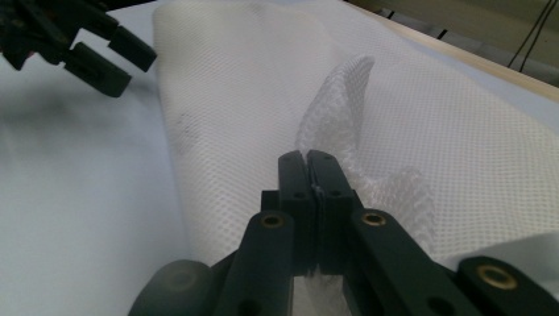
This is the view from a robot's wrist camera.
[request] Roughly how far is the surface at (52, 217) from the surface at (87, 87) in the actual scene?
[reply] 16.2 cm.
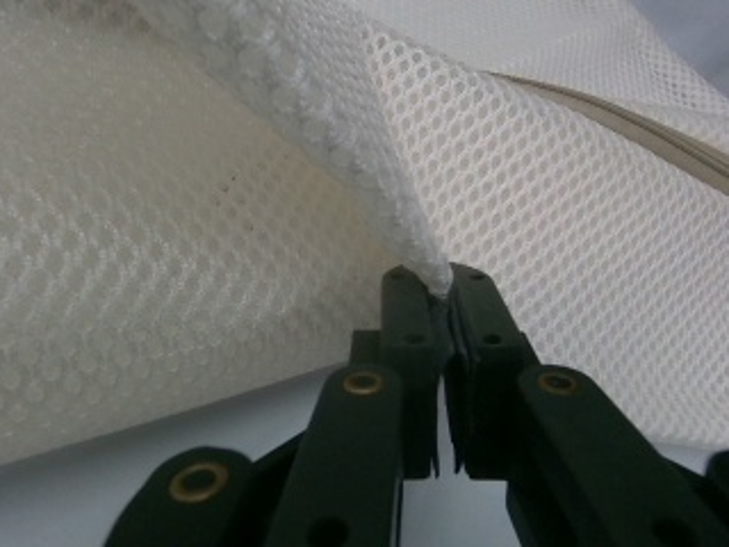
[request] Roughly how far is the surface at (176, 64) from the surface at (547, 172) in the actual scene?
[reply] 9.8 cm.
